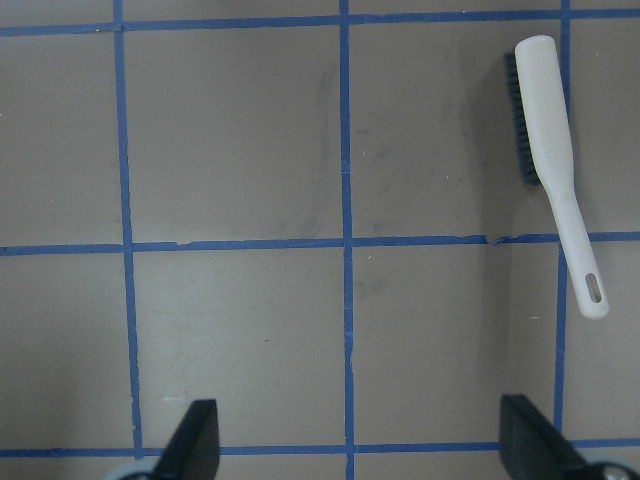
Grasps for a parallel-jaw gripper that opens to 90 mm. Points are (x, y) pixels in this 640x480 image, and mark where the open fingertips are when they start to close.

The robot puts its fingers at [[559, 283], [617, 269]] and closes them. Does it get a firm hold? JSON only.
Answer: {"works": false, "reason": "off_balance"}

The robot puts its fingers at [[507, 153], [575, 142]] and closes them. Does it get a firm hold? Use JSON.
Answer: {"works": true}

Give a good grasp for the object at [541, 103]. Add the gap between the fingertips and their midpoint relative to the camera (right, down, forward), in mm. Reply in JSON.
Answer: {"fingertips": [[508, 183], [585, 165]], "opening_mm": 83, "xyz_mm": [232, -66, 486]}

